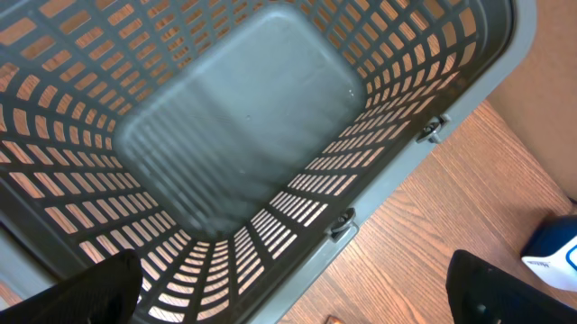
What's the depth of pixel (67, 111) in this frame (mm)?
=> 301
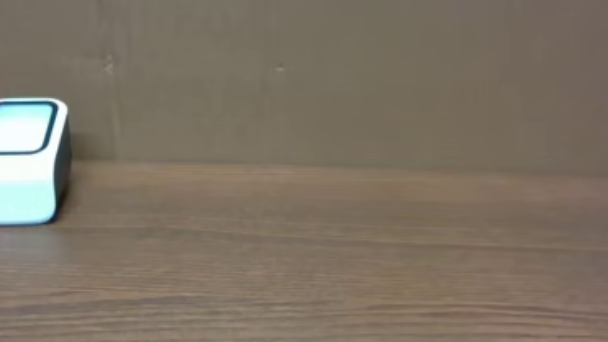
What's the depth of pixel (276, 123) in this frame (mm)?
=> 634
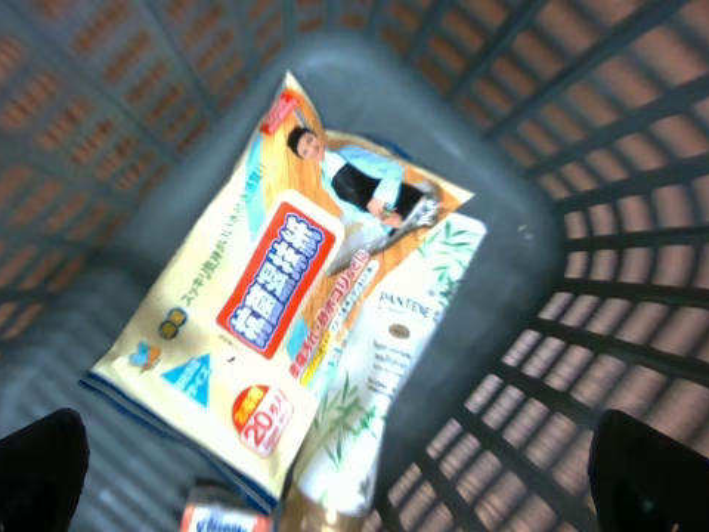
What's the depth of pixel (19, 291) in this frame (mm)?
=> 239
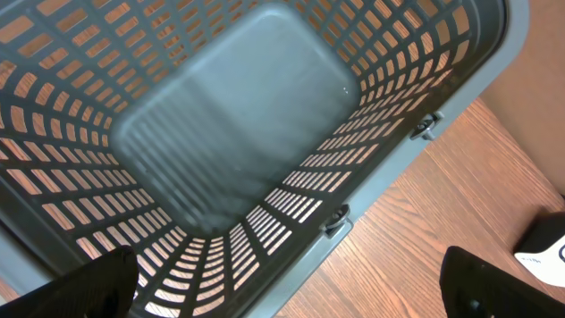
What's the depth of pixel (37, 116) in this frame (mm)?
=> 280
